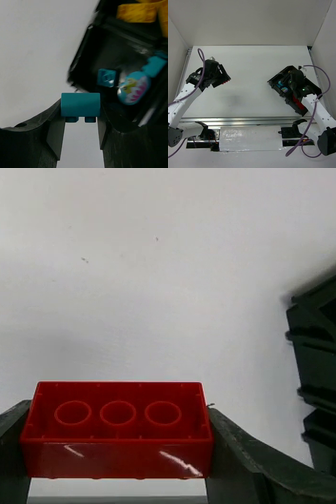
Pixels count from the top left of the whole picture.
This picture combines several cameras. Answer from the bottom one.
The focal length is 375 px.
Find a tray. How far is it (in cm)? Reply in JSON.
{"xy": [325, 339], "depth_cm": 42.0}
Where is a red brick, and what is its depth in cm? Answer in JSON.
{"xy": [115, 442], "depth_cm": 12.0}
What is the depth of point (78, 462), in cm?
12.5
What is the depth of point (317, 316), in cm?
41.9
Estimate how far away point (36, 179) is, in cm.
30.7
